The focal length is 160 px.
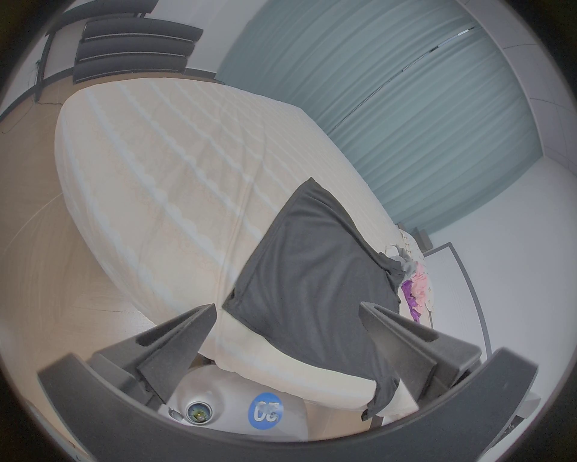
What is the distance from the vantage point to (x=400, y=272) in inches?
21.61

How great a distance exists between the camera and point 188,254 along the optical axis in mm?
165

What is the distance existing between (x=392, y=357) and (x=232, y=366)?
17.8 cm

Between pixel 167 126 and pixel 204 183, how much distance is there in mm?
148

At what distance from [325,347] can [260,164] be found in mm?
378

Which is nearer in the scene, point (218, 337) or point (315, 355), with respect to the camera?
point (218, 337)

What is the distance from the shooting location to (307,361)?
0.612ft

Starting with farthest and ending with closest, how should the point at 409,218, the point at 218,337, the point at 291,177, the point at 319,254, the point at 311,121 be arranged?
the point at 409,218
the point at 311,121
the point at 291,177
the point at 319,254
the point at 218,337

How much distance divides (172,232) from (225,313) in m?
0.114

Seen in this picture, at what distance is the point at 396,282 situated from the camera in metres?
0.522

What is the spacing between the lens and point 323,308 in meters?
0.252

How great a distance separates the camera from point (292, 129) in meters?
0.632

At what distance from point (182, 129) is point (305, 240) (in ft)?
1.064

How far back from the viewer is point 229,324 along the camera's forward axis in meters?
0.158

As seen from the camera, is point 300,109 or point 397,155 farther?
point 397,155

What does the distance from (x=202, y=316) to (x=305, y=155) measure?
1.930 feet

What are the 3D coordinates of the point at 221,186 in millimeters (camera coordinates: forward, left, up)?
(238, 106, 73)

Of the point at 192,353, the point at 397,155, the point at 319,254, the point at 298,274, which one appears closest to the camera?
the point at 192,353

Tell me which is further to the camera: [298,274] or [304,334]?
[298,274]

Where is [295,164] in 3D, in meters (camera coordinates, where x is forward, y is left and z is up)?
(0.451, -0.025, 0.198)

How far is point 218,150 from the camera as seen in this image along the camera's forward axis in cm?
26.7

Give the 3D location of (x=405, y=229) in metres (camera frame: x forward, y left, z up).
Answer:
(1.658, -1.480, 0.022)

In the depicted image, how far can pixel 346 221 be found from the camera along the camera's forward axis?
454mm
